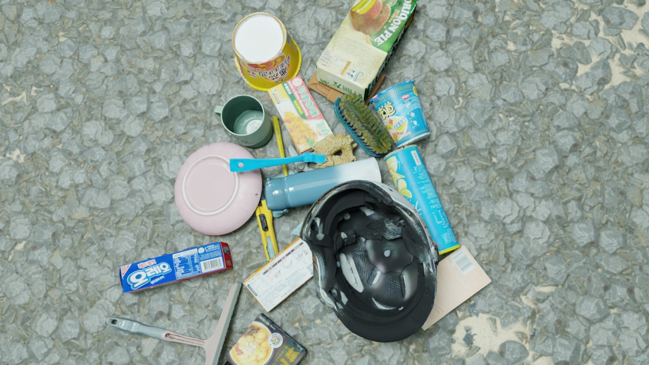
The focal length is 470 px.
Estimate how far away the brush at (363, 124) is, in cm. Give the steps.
Opposite edges: (340, 96), (386, 153)
Real size parallel to the image plane: about 14.5 cm
Apparent size = sqrt((386 - 340)^2 + (153 - 96)^2) = 73 px
Depth = focal length * real size / apparent size = 470 * 14.5 / 73 = 93.4 cm
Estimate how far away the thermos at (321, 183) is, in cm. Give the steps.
Opposite edges: (265, 196), (380, 172)
Real size parallel to the image plane: about 22.3 cm
Apparent size = sqrt((380 - 265)^2 + (196 - 172)^2) = 117 px
Depth = focal length * real size / apparent size = 470 * 22.3 / 117 = 89.6 cm
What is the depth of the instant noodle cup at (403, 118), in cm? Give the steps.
Opposite edges: (389, 87), (416, 141)
Real size parallel to the image plane: about 11.8 cm
Apparent size = sqrt((416 - 389)^2 + (141 - 87)^2) = 60 px
Depth = focal length * real size / apparent size = 470 * 11.8 / 60 = 92.4 cm
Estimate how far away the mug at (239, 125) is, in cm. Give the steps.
Opposite edges: (232, 97), (262, 146)
Real size parallel to the image plane: about 11.5 cm
Apparent size = sqrt((262 - 232)^2 + (146 - 97)^2) = 57 px
Depth = focal length * real size / apparent size = 470 * 11.5 / 57 = 94.8 cm
